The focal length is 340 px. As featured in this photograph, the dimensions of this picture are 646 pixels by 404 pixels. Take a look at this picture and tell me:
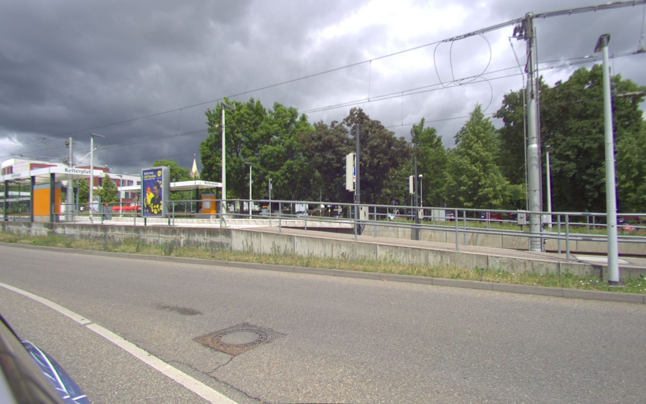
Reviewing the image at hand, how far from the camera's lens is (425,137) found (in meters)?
32.6

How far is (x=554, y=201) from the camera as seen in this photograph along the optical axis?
28.7 metres

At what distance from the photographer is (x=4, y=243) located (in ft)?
47.1

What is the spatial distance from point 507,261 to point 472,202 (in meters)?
18.5

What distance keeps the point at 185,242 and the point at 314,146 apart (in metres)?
16.0

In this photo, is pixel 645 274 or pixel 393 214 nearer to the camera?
pixel 645 274

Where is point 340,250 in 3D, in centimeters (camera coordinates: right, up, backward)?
(57, -121, -843)

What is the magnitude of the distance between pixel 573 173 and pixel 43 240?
101ft

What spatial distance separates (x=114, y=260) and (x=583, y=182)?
2891 cm

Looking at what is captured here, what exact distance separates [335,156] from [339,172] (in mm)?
1360

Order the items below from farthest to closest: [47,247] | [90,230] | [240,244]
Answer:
[90,230] → [47,247] → [240,244]

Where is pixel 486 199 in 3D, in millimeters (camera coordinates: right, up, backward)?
(11565, 123, -23120)

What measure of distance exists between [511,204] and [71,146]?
113ft

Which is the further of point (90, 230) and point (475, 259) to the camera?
point (90, 230)

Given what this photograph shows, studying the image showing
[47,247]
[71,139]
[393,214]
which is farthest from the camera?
[71,139]

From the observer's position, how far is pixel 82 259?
10.4 m

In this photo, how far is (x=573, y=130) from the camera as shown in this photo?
24.2 metres

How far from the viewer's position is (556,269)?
6191 millimetres

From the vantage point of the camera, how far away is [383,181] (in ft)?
88.4

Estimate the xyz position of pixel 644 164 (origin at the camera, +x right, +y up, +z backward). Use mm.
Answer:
(19161, 2093, -19722)

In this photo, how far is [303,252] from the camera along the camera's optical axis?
29.7ft

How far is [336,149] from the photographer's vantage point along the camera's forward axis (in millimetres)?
25960
